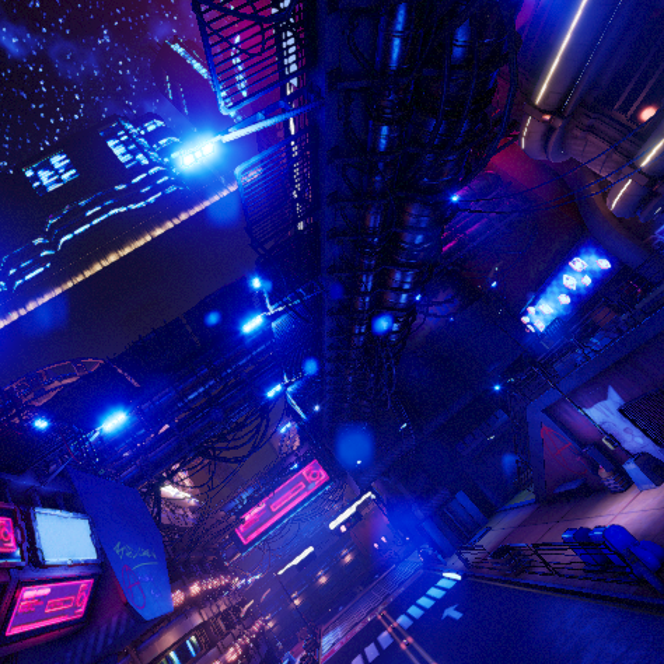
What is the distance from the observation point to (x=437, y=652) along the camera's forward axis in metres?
19.6

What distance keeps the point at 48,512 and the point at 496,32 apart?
16.1 m

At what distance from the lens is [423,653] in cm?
2065

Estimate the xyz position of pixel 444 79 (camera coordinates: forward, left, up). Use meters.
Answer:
(9.08, -2.19, 5.05)

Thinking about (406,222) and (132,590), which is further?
(132,590)

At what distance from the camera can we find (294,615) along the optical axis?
226ft

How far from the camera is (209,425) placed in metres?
25.8

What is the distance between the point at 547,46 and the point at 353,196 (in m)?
12.4

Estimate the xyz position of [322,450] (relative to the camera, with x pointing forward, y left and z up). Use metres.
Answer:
(36.75, 0.96, -9.55)

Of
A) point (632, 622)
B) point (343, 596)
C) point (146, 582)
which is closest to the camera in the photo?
point (632, 622)

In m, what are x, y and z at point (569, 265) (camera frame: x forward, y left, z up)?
(33.26, -16.36, 4.73)

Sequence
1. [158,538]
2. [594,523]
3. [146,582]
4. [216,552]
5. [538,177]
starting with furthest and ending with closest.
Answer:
[216,552]
[538,177]
[158,538]
[594,523]
[146,582]

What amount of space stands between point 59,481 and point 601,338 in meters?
20.0

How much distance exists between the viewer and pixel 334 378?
86.1ft

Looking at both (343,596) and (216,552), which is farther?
(343,596)

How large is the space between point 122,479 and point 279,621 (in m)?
56.4

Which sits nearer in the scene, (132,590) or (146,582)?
(132,590)

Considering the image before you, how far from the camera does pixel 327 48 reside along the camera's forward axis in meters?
8.40

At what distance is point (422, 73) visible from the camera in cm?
917

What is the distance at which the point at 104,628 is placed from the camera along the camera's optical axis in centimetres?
1418

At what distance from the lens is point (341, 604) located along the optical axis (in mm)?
56912

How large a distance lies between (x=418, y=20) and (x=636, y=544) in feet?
47.1

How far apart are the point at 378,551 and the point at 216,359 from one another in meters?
51.2
